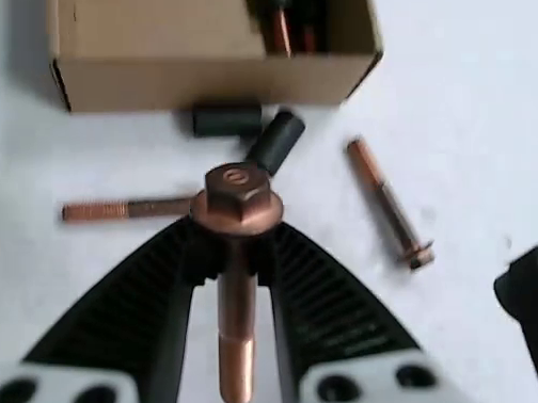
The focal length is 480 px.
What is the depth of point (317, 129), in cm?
27.3
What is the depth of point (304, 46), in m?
0.277
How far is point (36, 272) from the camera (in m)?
0.218
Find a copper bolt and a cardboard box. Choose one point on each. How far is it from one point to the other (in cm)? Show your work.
Copper bolt: at (417, 255), depth: about 24.7 cm
Cardboard box: at (154, 30), depth: about 26.8 cm
Difference in the image plane: about 18.5 cm
Depth difference = 26.8 - 24.7 = 2.1 cm
Total distance = sqrt(difference in the image plane^2 + depth difference^2) = sqrt(18.5^2 + 2.1^2) = 18.6 cm
